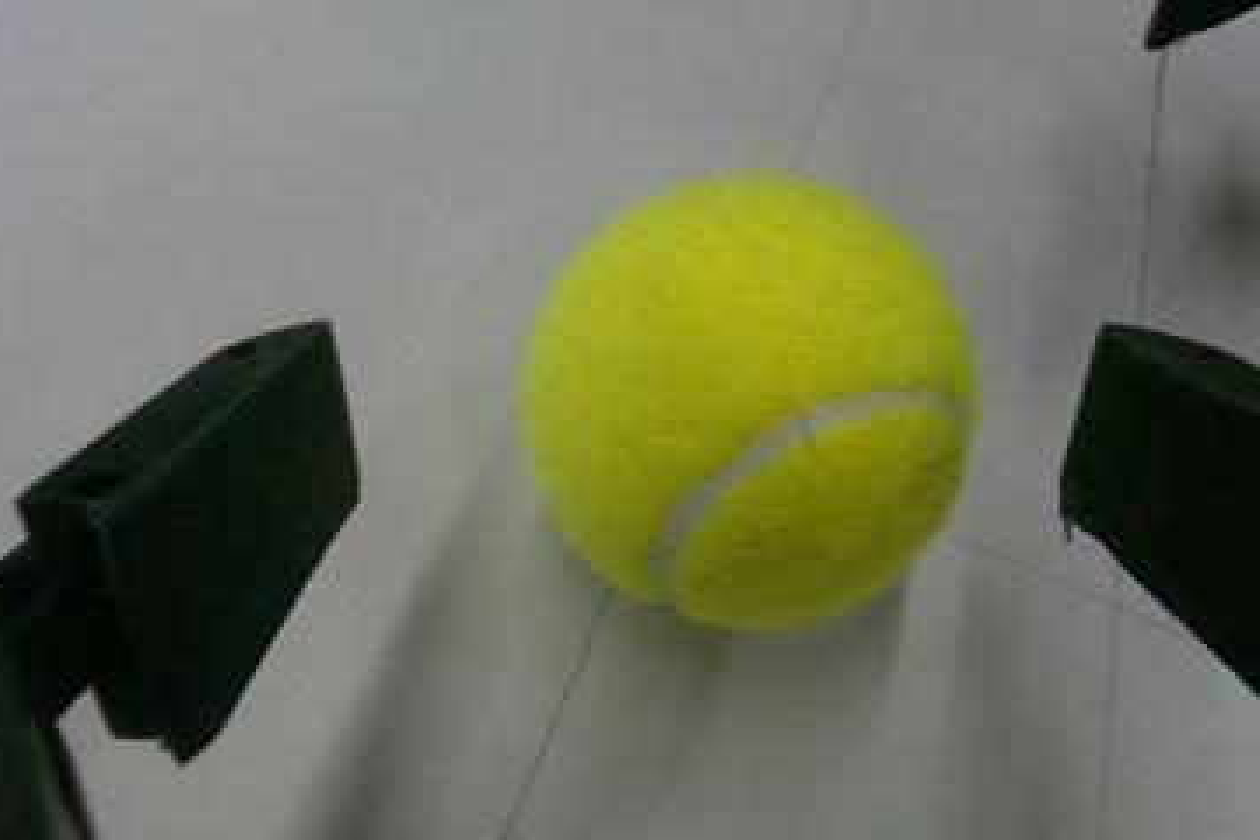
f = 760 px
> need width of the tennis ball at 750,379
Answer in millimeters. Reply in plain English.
From the image, the width of the tennis ball at 750,379 is estimated at 58 millimeters.
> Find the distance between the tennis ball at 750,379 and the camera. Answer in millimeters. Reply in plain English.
The tennis ball at 750,379 sits 84 millimeters from the camera.
